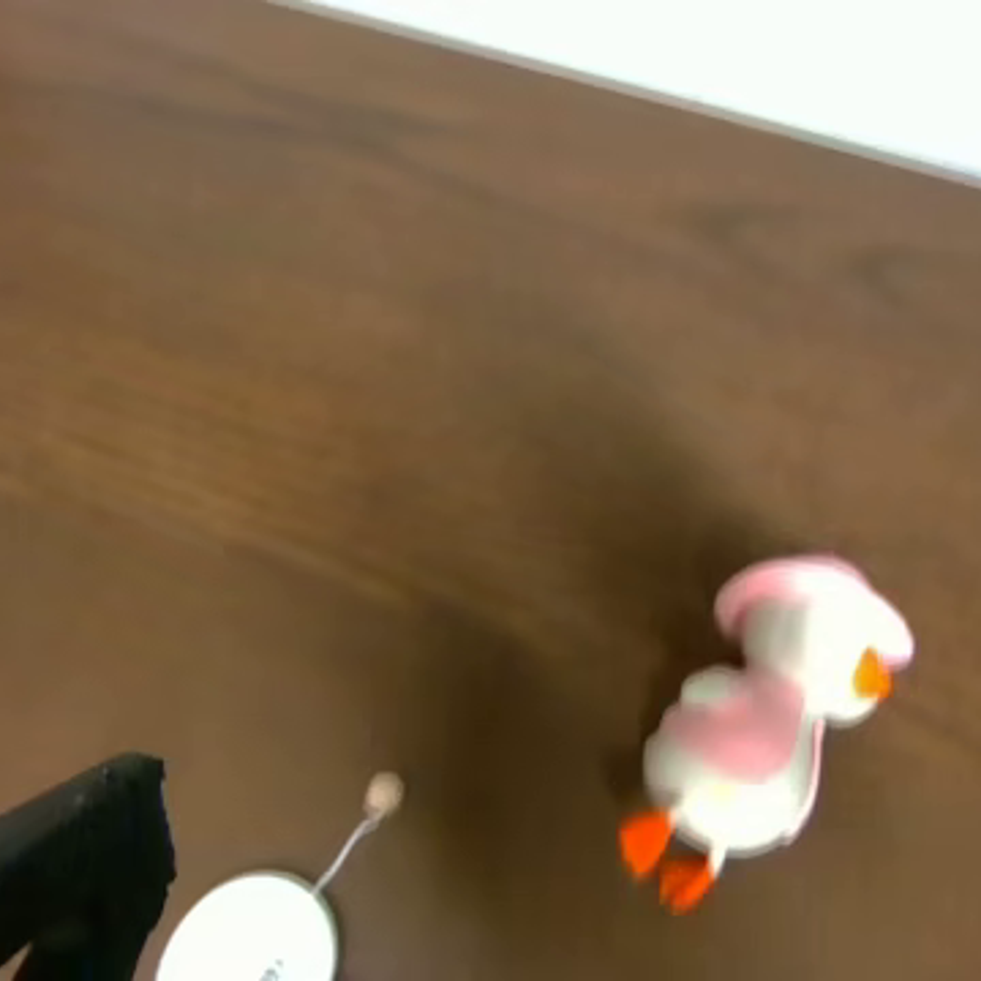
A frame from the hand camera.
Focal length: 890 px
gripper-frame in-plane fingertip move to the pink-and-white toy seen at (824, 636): right: 8.1 centimetres, then down: 9.8 centimetres
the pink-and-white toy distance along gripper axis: 16.9 centimetres
